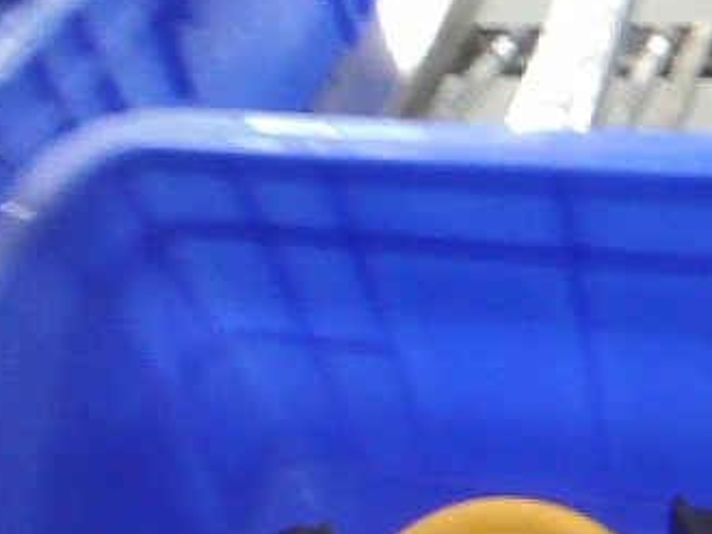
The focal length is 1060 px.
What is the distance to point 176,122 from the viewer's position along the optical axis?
1.015 feet

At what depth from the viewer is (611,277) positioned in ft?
0.916

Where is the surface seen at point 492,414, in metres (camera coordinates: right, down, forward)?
(0.044, 0.048, 0.344)

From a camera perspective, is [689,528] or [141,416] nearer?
[689,528]

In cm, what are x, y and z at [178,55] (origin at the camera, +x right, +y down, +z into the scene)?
(-7.0, -8.5, 44.3)

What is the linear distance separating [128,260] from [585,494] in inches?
6.69

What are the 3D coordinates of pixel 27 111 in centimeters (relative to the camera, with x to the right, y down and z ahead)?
(-10.7, -5.1, 37.1)

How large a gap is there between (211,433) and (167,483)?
2.6 cm

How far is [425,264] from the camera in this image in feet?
0.990

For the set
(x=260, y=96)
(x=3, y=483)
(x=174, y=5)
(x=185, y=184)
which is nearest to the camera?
(x=3, y=483)

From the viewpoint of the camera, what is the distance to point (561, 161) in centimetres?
26.0

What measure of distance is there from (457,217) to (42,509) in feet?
0.449

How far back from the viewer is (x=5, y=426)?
0.936 feet

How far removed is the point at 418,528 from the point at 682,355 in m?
0.194

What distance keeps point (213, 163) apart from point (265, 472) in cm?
14.3

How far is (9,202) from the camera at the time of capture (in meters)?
0.302

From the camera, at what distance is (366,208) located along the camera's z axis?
0.293 metres

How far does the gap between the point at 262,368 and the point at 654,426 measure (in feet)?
0.436

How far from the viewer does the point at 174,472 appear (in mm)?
356

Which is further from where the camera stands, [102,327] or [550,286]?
[102,327]

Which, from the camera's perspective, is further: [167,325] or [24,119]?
[24,119]

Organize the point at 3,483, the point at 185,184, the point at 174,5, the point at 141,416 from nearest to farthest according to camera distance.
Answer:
the point at 3,483, the point at 185,184, the point at 141,416, the point at 174,5

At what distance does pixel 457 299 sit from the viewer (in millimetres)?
308
